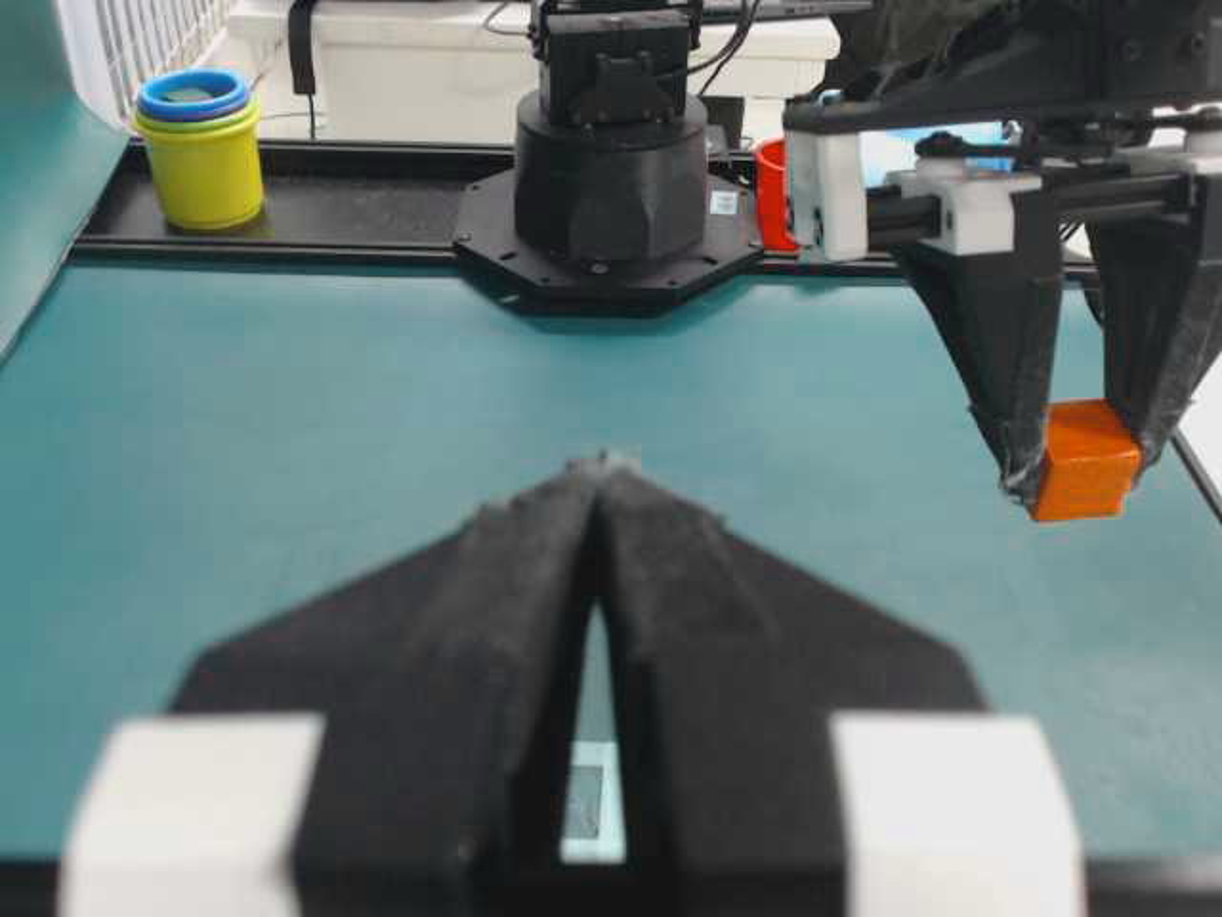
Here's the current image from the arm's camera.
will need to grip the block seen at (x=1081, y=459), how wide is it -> 2.6 cm
